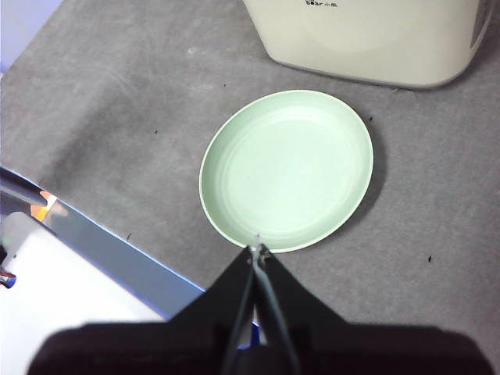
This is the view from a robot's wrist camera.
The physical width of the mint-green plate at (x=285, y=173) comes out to 19.4 cm.
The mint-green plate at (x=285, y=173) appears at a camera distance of 40.0 cm.
